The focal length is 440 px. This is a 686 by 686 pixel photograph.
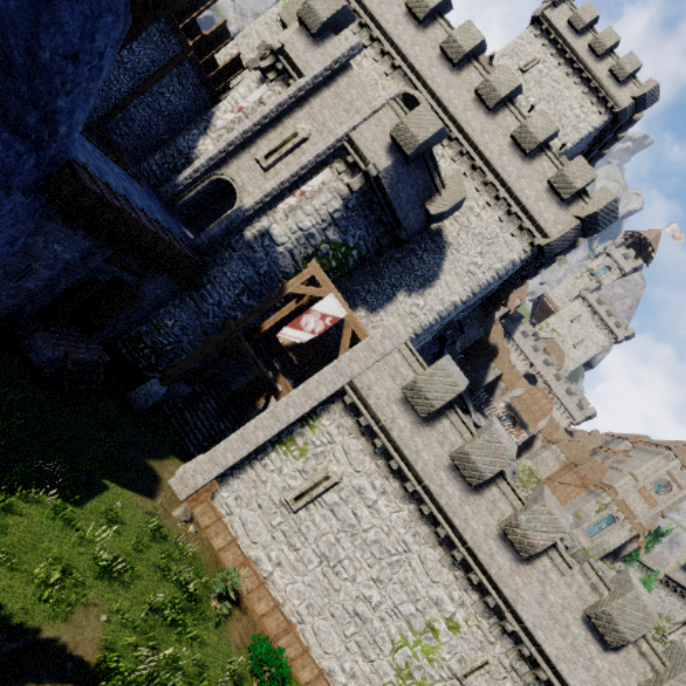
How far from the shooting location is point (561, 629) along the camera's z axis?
15055 millimetres

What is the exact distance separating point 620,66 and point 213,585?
4362cm

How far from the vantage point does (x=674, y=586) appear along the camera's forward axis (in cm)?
3826

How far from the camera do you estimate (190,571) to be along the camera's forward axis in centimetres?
1445

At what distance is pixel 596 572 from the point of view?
50.0 feet

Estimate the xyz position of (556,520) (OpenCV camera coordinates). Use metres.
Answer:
(7.36, 6.18, 15.00)

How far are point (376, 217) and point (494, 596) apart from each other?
650 inches

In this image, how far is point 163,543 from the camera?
14.2m

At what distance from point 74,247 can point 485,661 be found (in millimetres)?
19916

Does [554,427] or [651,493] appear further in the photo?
[554,427]

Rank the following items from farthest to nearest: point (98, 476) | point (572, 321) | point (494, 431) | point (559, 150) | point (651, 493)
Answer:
point (572, 321), point (651, 493), point (559, 150), point (494, 431), point (98, 476)

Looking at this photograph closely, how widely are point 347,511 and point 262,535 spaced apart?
3.54 m

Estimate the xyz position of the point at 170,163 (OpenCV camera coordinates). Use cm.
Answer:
(-807, -828, 2089)

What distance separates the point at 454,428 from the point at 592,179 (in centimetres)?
1497

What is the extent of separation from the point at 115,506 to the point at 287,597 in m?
7.57

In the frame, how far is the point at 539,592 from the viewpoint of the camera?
50.0ft

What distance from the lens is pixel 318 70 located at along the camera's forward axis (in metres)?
20.1

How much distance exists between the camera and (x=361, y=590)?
16.2 metres

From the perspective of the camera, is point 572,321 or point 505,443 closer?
point 505,443

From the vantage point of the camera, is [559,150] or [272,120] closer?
[272,120]

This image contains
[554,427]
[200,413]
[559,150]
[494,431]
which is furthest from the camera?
[554,427]

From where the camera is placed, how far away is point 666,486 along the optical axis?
174 ft

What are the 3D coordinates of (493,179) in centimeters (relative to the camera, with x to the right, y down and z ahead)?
(765, -829, 2333)
